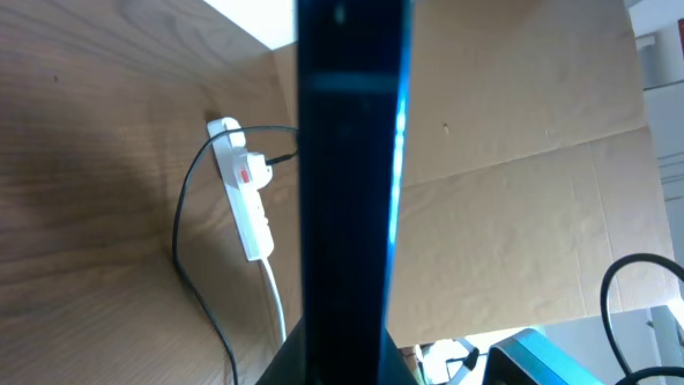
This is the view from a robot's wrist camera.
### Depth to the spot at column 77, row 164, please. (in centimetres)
30.0 cm, roughly.

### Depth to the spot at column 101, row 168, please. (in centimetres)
32.3 cm, roughly.

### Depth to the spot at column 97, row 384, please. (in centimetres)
26.9 cm, roughly.

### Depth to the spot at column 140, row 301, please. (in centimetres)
32.7 cm, roughly.

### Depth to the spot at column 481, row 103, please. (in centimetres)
86.7 cm, roughly.

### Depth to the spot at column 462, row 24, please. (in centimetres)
85.1 cm, roughly.

